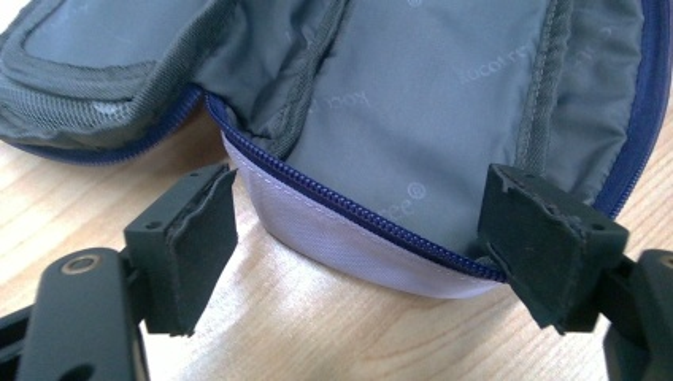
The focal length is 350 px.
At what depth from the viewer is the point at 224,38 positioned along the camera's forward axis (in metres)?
0.124

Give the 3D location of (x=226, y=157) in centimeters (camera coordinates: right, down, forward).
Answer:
(-4.4, -1.3, 13.6)

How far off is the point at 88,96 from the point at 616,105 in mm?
188

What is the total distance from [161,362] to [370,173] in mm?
93

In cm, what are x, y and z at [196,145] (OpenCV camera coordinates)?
(-5.7, -1.8, 13.8)

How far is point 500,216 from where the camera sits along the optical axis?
0.090 meters

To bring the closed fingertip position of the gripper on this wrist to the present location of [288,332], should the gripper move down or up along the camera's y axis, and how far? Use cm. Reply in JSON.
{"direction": "down", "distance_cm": 4.6}

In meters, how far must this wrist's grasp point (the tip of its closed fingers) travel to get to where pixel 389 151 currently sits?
0.021

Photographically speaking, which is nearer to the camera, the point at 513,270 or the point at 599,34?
the point at 513,270

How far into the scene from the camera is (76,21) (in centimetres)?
13.4

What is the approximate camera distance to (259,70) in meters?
0.125

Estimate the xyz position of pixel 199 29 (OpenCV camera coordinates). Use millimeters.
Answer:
(-47, -55, 117)

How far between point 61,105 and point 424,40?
0.457 feet

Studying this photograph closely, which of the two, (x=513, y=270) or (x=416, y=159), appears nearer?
(x=513, y=270)

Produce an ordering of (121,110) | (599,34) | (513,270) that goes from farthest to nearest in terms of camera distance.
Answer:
(599,34), (121,110), (513,270)

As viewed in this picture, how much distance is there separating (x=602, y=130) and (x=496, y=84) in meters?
0.041

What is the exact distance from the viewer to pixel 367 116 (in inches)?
5.04

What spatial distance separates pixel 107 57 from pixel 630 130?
19.1 cm

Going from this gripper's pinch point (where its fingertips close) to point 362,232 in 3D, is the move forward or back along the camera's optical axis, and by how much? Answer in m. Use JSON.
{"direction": "back", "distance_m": 0.023}

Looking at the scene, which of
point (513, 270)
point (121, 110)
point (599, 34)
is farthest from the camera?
point (599, 34)

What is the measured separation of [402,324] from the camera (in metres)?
0.119

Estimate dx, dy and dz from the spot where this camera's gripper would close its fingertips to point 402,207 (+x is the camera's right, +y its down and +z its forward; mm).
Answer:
(12, 3, 3)

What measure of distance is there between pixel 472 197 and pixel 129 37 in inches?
5.35

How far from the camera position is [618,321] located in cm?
6.3

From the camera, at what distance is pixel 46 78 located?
0.397ft

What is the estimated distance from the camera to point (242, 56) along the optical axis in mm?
128

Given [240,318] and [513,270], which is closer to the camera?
[513,270]
